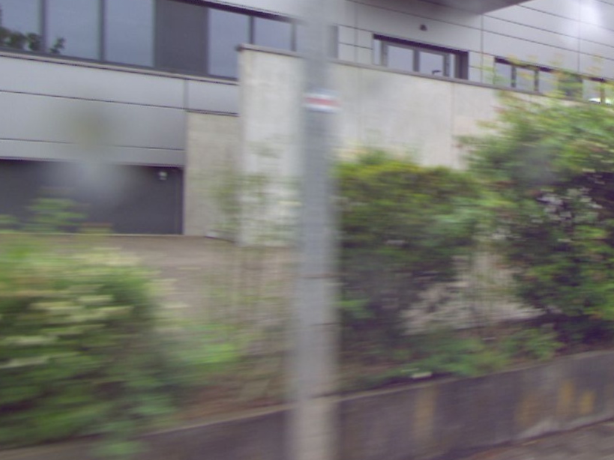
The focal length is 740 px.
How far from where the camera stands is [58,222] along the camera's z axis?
3345 millimetres

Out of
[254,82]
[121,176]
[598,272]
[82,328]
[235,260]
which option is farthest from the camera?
[121,176]

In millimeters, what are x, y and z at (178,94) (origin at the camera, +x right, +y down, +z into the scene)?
(-2466, -2626, 15643)

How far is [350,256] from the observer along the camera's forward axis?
3.77 metres

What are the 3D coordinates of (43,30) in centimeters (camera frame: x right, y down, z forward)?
(-464, -350, 1472)

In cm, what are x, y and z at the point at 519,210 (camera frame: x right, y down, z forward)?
(143, -13, 484)

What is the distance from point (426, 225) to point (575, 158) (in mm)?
1191

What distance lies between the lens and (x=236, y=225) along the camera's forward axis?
372 centimetres

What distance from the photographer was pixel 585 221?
4198 mm

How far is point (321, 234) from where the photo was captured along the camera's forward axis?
3827 mm

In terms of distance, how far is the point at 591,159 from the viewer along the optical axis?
4359 mm

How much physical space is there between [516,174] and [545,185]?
0.83 feet

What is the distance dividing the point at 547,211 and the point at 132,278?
8.77ft

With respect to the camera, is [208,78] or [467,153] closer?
[467,153]

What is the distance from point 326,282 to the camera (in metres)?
3.30

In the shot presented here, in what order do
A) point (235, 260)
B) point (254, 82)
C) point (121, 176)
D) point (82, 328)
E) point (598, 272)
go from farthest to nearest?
point (121, 176) > point (254, 82) > point (82, 328) > point (598, 272) > point (235, 260)

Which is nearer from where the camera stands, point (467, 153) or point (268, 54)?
point (467, 153)

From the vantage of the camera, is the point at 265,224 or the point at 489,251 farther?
the point at 489,251

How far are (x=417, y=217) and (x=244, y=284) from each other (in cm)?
92

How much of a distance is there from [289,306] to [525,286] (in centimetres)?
155

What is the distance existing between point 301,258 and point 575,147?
2.00 meters

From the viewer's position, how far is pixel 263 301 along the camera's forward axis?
12.3ft

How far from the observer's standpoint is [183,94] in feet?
51.5
